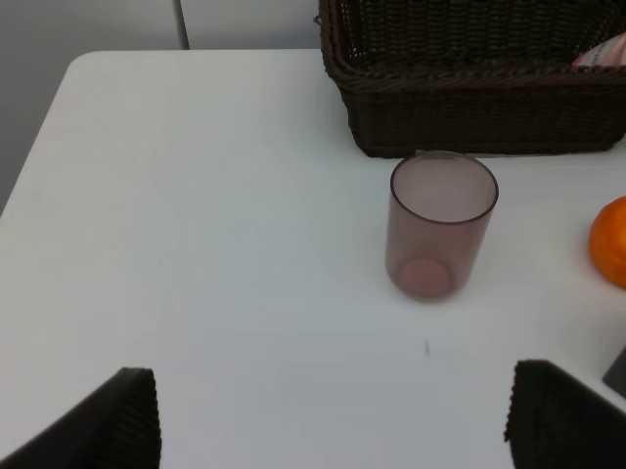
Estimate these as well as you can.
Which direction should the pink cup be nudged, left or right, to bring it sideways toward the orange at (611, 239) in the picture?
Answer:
right
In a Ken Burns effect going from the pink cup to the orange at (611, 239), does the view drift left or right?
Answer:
right
